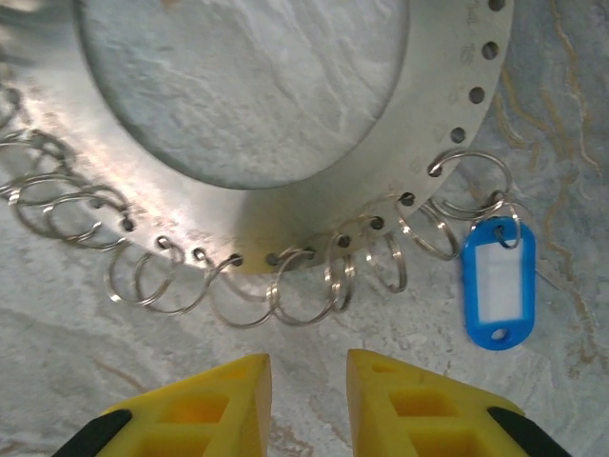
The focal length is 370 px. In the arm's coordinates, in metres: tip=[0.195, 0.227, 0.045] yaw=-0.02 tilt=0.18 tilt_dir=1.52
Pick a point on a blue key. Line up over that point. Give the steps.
Blue key: at (497, 282)
Spot straight below the gripper: (308, 308)
Offset right in the picture ≈ 0.062 m
Offset up in the picture ≈ 0.008 m
Picture right, in the arm's axes = (cos(yaw), sin(yaw)) = (cos(-0.02), sin(-0.02)) = (1.000, -0.020)
Picture up, in the arm's axes = (-sin(yaw), cos(yaw)) = (0.020, 1.000)
Move = offset right × picture right + offset up × picture up = 0.062 × (1.000, -0.020) + 0.008 × (0.020, 1.000) = (0.062, 0.007) m
Target = tip + move = (0.195, 0.227) + (0.062, 0.007) = (0.257, 0.234) m
Distance to move = √(0.062² + 0.007²) = 0.062 m
Lined up before the move (within 0.02 m)? 0.062 ≥ 0.02, so no
